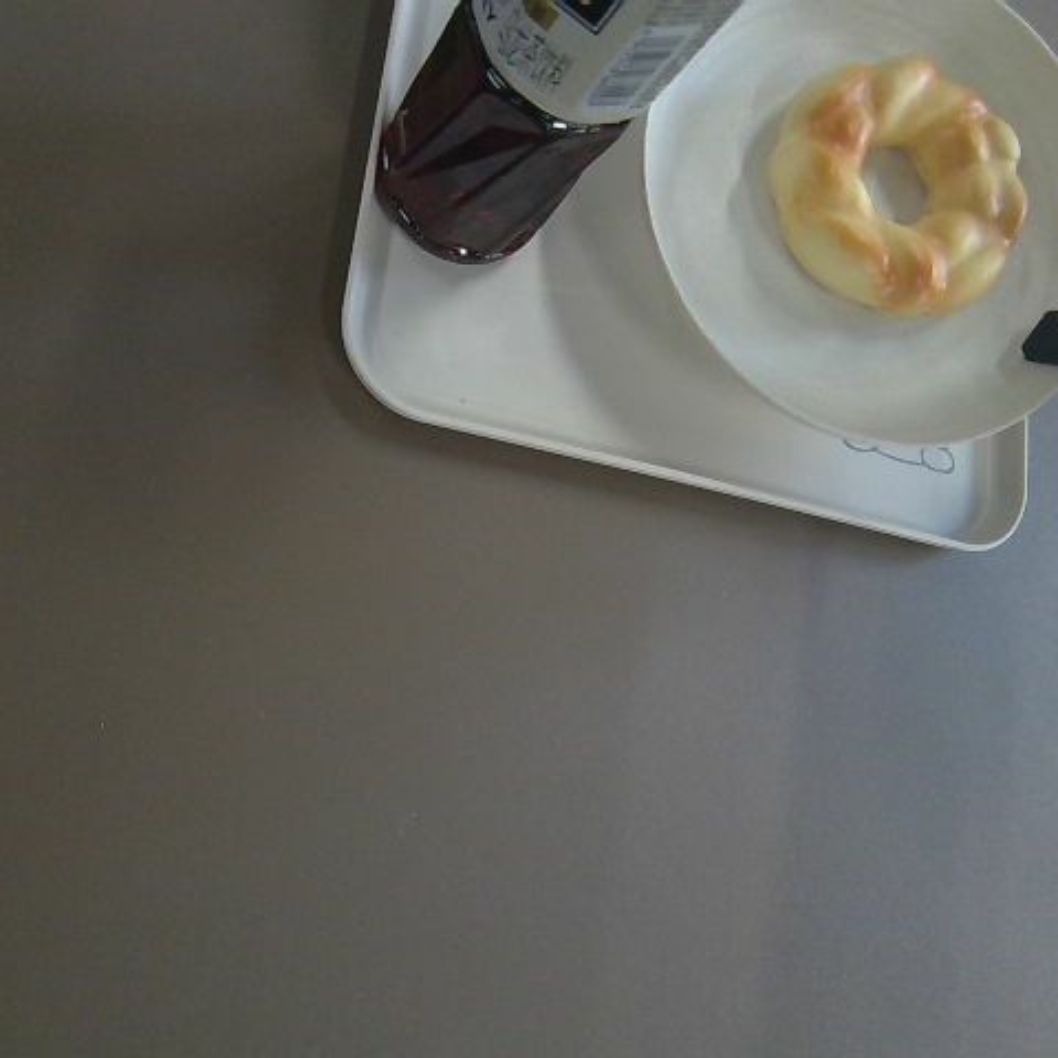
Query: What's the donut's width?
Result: 9.6 centimetres.
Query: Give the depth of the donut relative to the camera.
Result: 38.5 centimetres.
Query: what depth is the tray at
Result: 39.0 centimetres.
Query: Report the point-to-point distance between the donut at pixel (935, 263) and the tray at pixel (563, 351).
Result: 14.3 centimetres.
